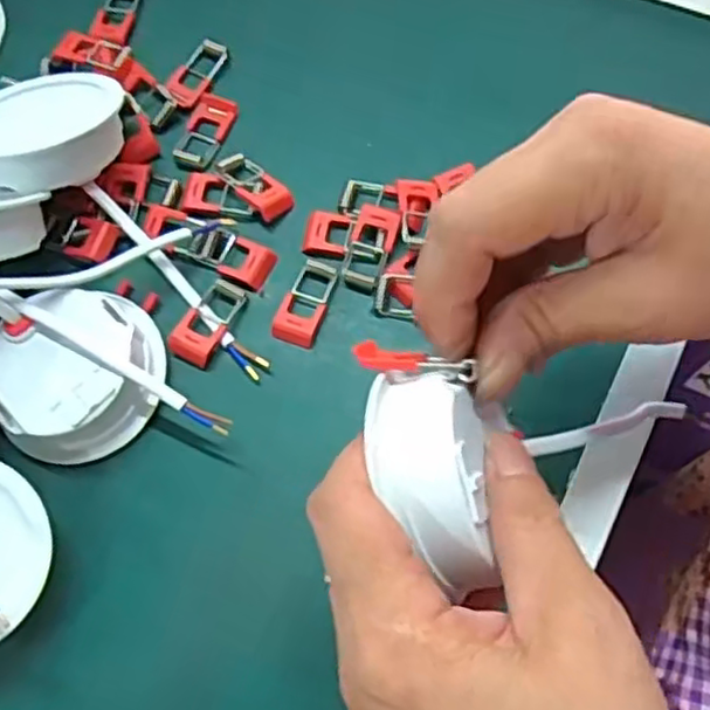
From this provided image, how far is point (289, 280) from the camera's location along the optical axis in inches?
13.56

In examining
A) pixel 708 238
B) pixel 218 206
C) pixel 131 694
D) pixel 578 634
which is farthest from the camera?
pixel 218 206

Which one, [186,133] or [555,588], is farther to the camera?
[186,133]

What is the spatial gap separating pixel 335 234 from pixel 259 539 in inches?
5.25

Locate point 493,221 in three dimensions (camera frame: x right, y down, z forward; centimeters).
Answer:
(3.4, -3.3, 19.7)

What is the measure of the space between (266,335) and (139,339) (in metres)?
0.051

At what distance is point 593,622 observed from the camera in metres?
0.183

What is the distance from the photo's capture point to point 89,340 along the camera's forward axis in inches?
12.21

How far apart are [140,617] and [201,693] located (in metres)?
0.037

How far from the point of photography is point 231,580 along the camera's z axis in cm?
30.7

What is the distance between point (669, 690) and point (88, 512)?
0.245 metres

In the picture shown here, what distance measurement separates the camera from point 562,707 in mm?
173

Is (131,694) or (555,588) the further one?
(131,694)

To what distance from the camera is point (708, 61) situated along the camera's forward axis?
1.260 feet

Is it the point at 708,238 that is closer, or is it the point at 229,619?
the point at 708,238

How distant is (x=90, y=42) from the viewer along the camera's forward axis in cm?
38.9

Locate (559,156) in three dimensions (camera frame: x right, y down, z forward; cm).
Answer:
(5.0, -4.9, 19.6)

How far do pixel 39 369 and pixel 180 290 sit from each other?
0.066 m

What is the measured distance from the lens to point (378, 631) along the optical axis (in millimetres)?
181

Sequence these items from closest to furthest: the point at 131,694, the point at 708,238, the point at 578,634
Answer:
the point at 578,634 → the point at 708,238 → the point at 131,694

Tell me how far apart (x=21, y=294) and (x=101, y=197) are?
5.8 centimetres

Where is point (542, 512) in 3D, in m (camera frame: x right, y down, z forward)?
(0.049, 0.041, 0.206)

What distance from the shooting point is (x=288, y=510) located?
31.4cm
